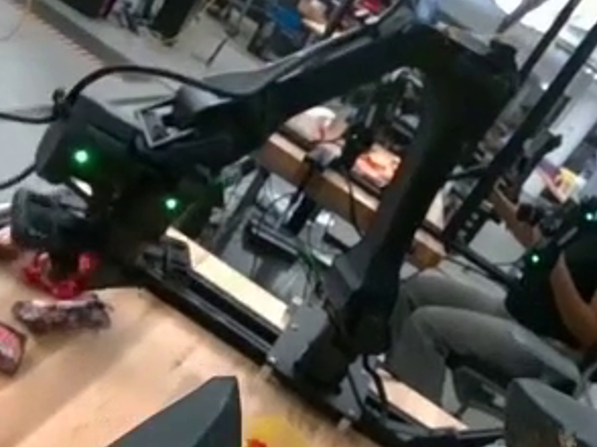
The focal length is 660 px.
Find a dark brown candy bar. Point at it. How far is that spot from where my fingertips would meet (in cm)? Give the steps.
Where the fingertips would meet: pixel (382, 413), depth ≈ 11.0 cm
Dark brown candy bar: pixel (47, 315), depth ≈ 60.6 cm
Forward = object depth − fingertip depth = 60.6 − 11.0 = 49.6 cm
Right of the fingertips ≈ -26.2 cm
Down from the fingertips ≈ -0.3 cm
Total distance = √(forward² + right² + down²) = √(49.6² + (-26.2)² + (-0.3)²) = 56.1 cm
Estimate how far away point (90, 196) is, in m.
0.568
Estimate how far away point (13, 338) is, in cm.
54.8
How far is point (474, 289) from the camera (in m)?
2.344
